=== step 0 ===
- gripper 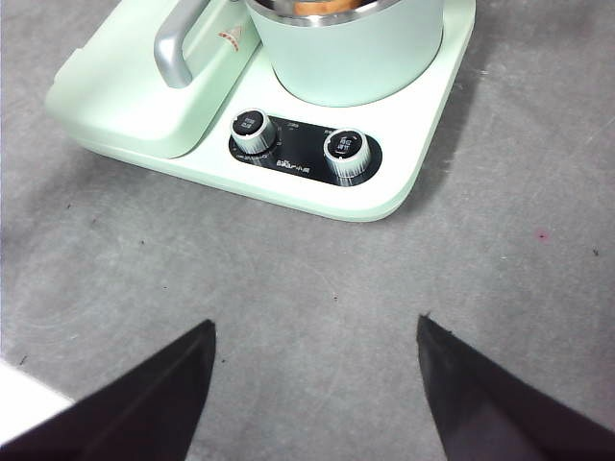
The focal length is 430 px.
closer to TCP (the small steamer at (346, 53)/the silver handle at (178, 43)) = The small steamer
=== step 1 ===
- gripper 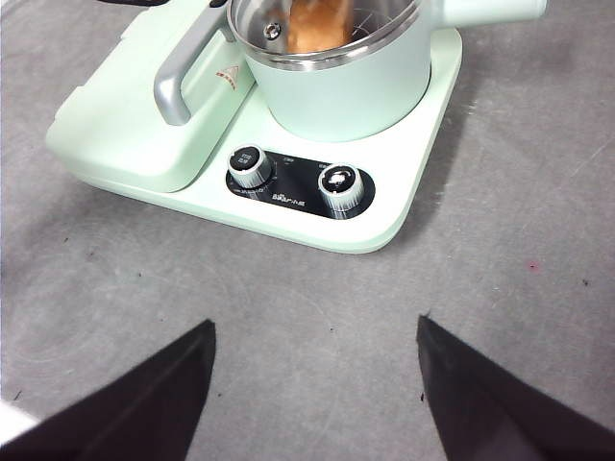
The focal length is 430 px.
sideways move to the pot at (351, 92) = Right by 2.7 cm
